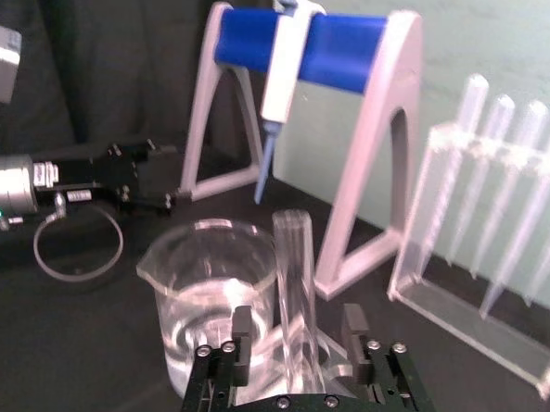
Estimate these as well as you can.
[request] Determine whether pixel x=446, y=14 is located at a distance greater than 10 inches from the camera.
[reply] Yes.
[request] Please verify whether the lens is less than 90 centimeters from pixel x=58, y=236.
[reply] Yes.
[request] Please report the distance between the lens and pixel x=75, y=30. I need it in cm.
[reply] I'd estimate 68.4 centimeters.
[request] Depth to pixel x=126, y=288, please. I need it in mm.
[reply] Looks like 397 millimeters.
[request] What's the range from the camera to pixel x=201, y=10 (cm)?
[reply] Looks like 79.7 centimeters.
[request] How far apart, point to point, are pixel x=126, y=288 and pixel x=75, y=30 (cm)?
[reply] Straight line: 55.7 centimeters.
